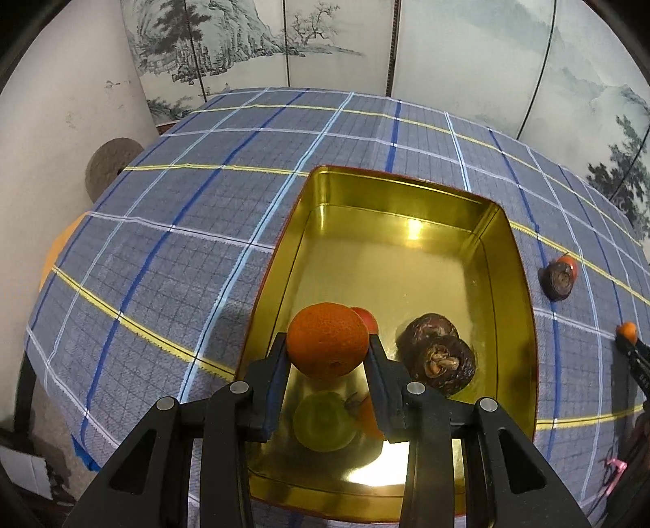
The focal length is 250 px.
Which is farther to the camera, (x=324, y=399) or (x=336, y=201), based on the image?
(x=336, y=201)

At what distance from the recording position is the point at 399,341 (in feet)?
0.554

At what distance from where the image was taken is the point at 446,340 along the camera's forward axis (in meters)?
0.126

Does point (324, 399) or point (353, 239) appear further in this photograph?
point (353, 239)

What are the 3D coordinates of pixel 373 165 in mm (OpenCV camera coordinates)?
(58, -134, 280)

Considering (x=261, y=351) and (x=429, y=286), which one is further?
(x=429, y=286)

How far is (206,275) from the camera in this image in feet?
0.653

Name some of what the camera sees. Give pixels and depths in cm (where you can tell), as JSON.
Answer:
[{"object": "white pillar", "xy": [61, 122]}, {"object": "green fruit", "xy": [325, 423], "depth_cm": 11.4}, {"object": "red tomato", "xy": [368, 319]}, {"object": "orange tangerine", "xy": [325, 349], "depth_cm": 9.7}, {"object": "gold tin", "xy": [504, 252], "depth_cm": 17.1}]

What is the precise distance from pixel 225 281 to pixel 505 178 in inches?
15.74

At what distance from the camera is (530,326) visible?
123 mm

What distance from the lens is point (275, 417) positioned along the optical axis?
73 millimetres

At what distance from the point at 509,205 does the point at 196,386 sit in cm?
38.9

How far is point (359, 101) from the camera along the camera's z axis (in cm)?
40.7

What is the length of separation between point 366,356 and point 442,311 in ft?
0.350

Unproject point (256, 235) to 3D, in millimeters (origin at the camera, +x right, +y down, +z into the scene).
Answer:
(-64, -36, 221)

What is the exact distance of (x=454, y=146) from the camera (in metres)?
0.321

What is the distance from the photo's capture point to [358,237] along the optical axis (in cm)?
21.6

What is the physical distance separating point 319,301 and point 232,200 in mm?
152
